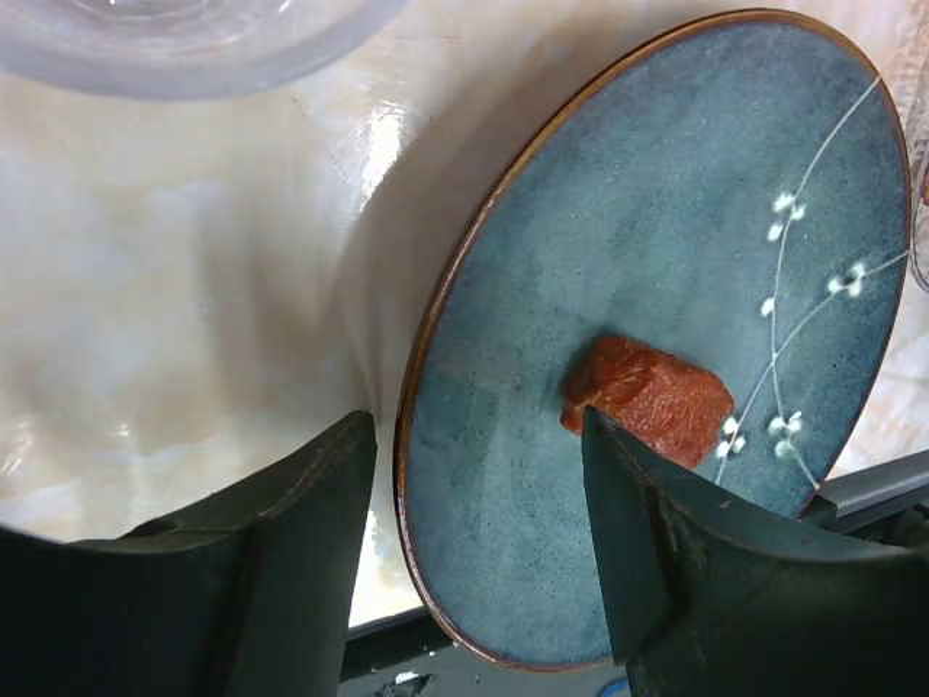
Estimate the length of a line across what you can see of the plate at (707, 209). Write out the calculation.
True size ≈ 19.7 cm
Edge pixels: (470, 646), (838, 33)
Size in pixels = sqrt((838 - 470)^2 + (646 - 33)^2) = 715 px
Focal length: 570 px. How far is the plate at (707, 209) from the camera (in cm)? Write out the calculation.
Distance = focal length * true size / size in pixels = 570 * 19.7 / 715 = 15.7 cm
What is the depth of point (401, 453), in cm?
12.7
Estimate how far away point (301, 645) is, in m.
0.089
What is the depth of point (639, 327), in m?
0.179
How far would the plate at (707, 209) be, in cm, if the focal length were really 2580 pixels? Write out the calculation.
Distance = focal length * true size / size in pixels = 2580 * 19.7 / 715 = 71.1 cm
